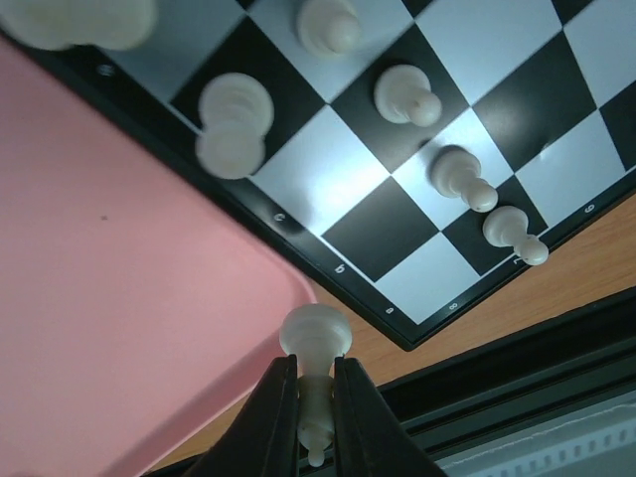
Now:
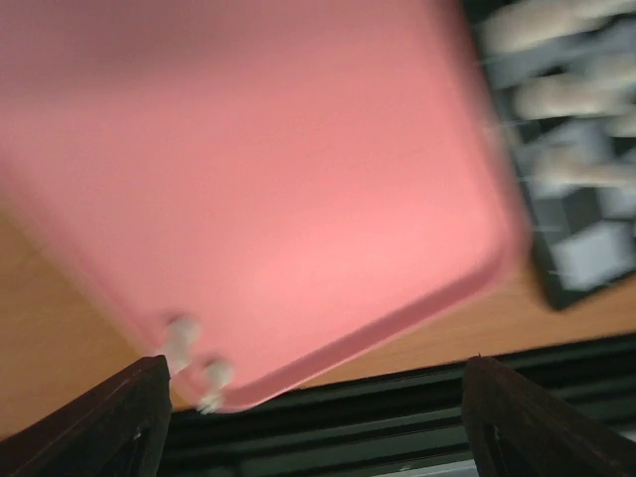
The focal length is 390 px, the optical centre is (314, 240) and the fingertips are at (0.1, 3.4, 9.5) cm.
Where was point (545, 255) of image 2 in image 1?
[370, 296]
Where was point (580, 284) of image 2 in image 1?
[434, 314]
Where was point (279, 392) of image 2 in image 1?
out of view
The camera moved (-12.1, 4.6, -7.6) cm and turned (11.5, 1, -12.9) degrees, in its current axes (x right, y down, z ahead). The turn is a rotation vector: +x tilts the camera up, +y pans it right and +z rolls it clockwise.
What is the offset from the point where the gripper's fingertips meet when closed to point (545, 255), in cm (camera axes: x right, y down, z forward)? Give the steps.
Match in image 1: (370, 296)
Lens distortion: small
With the camera's turn undone = (370, 296) rotated by (-11.5, -1, 12.9) degrees = (342, 390)
Parallax in x = 342 − 545 = -203 px
Pixels from centre = 342 − 314 = 28 px
Depth = (focal length × move right − pixels from centre × move ahead) ÷ parallax = (390 × (-12.1) − 28 × (-7.6)) ÷ (-203) = (-4719 − (-212.8)) ÷ (-203) = -4506.2 ÷ (-203) = 22.2 cm
Right of the camera ≈ 13.3 cm
Down from the camera ≈ 0.9 cm
Offset = (right, down, depth) − fingertips = (13.3, 0.9, 22.2) − (0.1, 3.4, 9.5) = (13.2, -2.5, 12.7) cm
Is that point where the fingertips would close? no
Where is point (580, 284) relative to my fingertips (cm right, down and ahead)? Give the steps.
Match in image 1: (434, 314)
Lens distortion: small
With the camera's turn undone = (434, 314) rotated by (-11.5, -1, 12.9) degrees = (405, 425)
Parallax in x = 405 − 580 = -175 px
Pixels from centre = 405 − 314 = 91 px
Depth = (focal length × move right − pixels from centre × move ahead) ÷ parallax = (390 × (-12.1) − 91 × (-7.6)) ÷ (-175) = (-4719 − (-691.6)) ÷ (-175) = -4027.4 ÷ (-175) = 23.0 cm
Right of the camera ≈ 15.9 cm
Down from the camera ≈ 2.6 cm
Offset = (right, down, depth) − fingertips = (15.9, 2.6, 23.0) − (0.1, 3.4, 9.5) = (15.8, -0.8, 13.5) cm
Is that point where the fingertips would close? no
